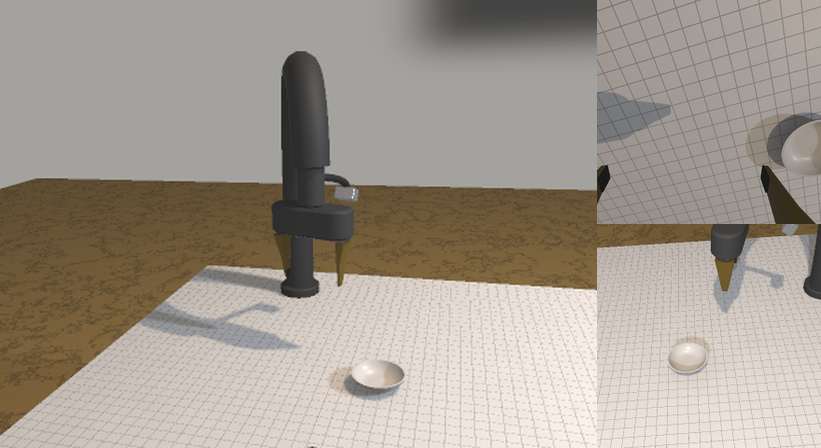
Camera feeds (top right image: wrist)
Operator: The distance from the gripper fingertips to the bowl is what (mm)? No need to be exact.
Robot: 222
